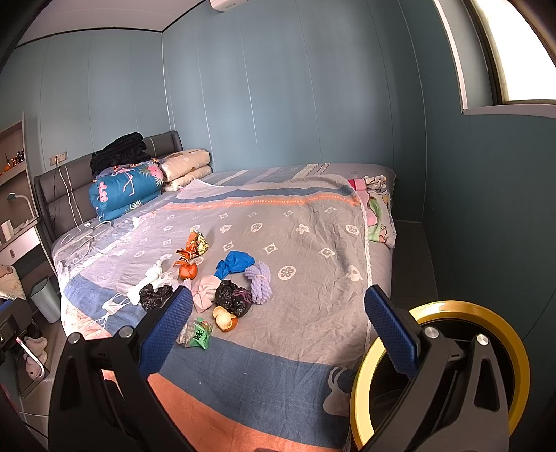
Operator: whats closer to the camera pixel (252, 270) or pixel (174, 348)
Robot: Pixel (174, 348) is closer.
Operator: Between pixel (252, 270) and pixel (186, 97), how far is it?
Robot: Approximately 2.45 m.
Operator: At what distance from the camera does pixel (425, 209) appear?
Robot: Approximately 1.41 m.
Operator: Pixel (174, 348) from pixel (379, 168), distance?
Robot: Approximately 1.55 m.
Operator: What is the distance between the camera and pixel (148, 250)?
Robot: Maybe 0.72 m.
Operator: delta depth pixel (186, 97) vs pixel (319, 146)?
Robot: It's 0.34 m deeper.
